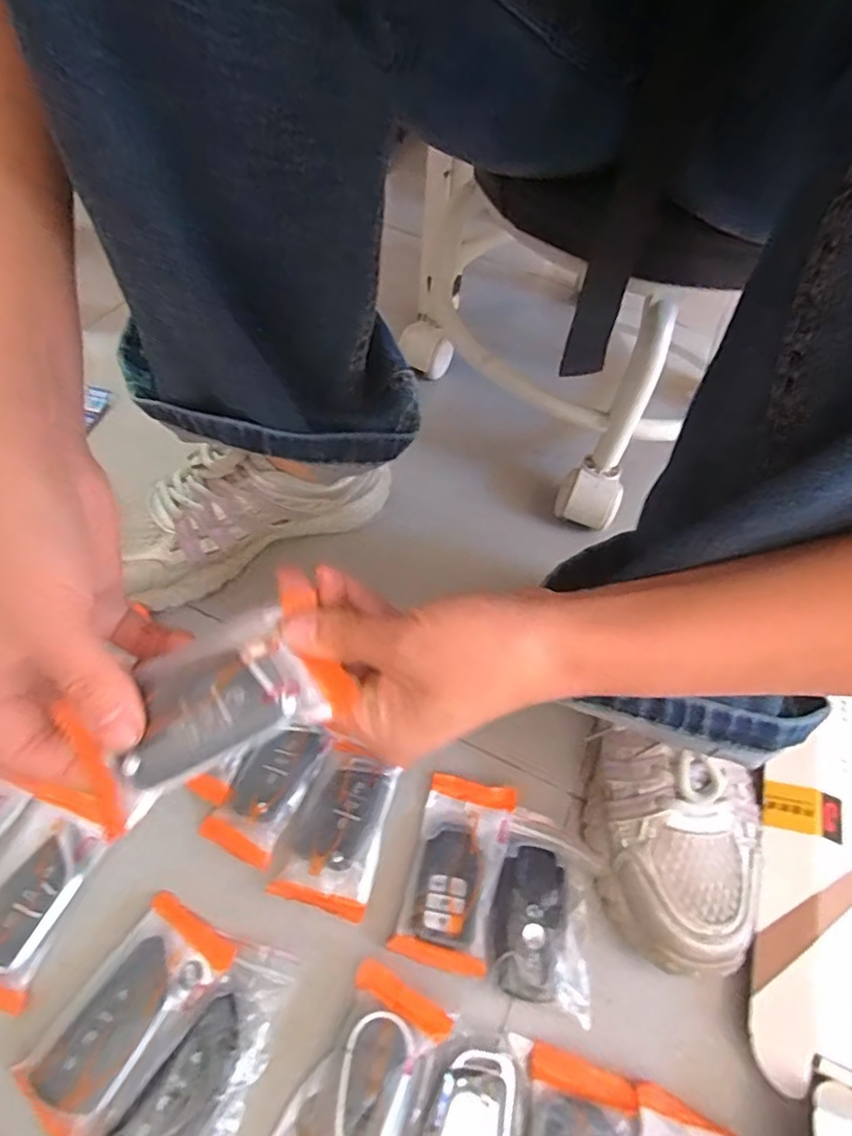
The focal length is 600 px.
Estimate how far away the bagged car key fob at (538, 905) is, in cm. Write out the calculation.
Endpoints: (536, 814), (540, 1005)
True span ≈ 10.8 cm
Span in the image = √((540 − 536)² + (1005 − 814)²) = 191 px
Distance from the camera = focal length × true span / span in the image = 600 × 10.8 / 191 = 33.9 cm
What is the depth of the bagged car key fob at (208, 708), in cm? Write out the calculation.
Endpoints: (75, 815), (346, 671)
True span ≈ 11.4 cm
Span in the image = √((346 − 75)² + (815 − 671)²) = 307 px
Distance from the camera = focal length × true span / span in the image = 600 × 11.4 / 307 = 22.3 cm
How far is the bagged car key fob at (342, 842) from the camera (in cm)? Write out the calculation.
Endpoints: (362, 751), (308, 905)
True span ≈ 9.7 cm
Span in the image = √((362 − 308)² + (905 − 751)²) = 163 px
Distance from the camera = focal length × true span / span in the image = 600 × 9.7 / 163 = 35.7 cm
